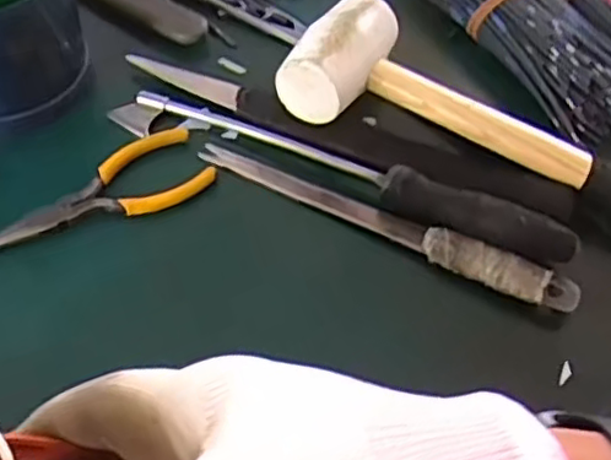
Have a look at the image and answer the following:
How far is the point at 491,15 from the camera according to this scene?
1.537 ft

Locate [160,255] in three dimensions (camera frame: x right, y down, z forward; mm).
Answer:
(-74, 13, 392)

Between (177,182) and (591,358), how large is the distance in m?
0.23

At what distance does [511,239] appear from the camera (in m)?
0.38

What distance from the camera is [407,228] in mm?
395

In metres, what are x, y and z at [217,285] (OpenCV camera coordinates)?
(-0.044, 0.028, 0.386)

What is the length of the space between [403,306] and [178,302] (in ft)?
0.37

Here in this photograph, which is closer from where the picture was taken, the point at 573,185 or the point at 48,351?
the point at 48,351

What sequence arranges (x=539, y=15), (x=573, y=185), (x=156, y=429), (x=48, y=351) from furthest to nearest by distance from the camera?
(x=539, y=15)
(x=573, y=185)
(x=48, y=351)
(x=156, y=429)

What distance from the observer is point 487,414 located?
7.13 inches

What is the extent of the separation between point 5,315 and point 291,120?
0.18m

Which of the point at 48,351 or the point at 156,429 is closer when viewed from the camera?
the point at 156,429

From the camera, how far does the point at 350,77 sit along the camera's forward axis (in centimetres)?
41.1

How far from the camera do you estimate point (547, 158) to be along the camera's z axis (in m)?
0.41

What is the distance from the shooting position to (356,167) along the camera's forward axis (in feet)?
1.35

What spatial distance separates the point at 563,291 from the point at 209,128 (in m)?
0.21

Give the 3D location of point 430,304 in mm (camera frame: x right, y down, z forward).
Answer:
(64, 38, 388)

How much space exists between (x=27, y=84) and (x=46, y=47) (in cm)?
2.3

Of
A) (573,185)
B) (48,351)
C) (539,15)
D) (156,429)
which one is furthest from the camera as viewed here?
(539,15)

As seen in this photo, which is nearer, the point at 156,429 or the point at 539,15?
the point at 156,429

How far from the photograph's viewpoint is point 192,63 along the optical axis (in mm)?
479

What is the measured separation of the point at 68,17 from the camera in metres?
0.43

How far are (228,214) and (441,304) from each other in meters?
0.12
